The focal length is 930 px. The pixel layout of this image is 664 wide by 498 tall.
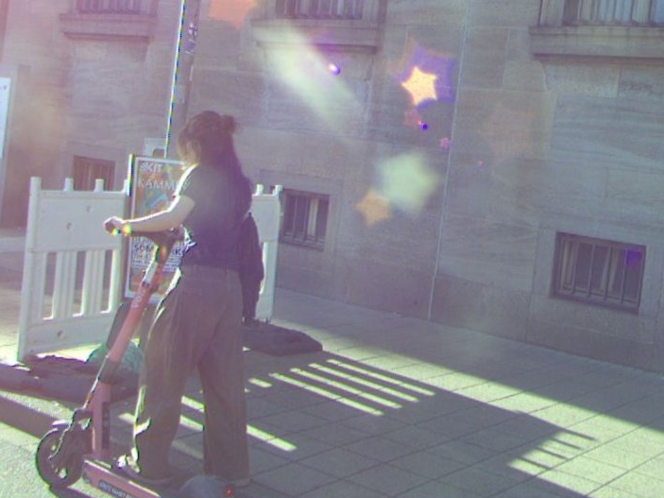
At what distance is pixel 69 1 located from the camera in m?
12.2

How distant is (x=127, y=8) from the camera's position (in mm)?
11415

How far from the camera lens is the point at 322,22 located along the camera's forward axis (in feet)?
31.7

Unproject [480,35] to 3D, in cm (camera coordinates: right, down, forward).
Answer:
(130, -181, 808)

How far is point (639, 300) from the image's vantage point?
7204 mm

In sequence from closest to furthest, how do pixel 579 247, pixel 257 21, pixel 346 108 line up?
pixel 579 247, pixel 346 108, pixel 257 21

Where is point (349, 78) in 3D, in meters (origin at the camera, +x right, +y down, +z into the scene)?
(0.19, -1.59, 9.11)

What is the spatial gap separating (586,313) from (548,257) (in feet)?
1.88

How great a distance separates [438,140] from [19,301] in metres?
3.71

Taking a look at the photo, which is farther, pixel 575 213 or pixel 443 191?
pixel 443 191

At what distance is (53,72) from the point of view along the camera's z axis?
485 inches

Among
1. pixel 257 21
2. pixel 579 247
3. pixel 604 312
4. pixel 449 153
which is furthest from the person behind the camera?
pixel 257 21

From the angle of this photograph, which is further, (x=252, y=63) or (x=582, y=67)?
(x=252, y=63)

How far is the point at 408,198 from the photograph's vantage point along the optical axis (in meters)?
8.63

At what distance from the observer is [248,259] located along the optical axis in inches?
170

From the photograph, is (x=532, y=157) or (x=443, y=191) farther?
(x=443, y=191)

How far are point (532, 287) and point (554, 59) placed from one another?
186 cm

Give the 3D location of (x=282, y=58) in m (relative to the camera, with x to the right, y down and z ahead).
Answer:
(-0.47, -1.87, 9.71)

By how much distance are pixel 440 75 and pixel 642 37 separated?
2.02 metres

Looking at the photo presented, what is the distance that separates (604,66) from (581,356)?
2280 mm

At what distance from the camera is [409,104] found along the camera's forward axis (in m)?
8.64

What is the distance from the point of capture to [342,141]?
30.0ft

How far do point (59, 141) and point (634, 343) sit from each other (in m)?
7.90
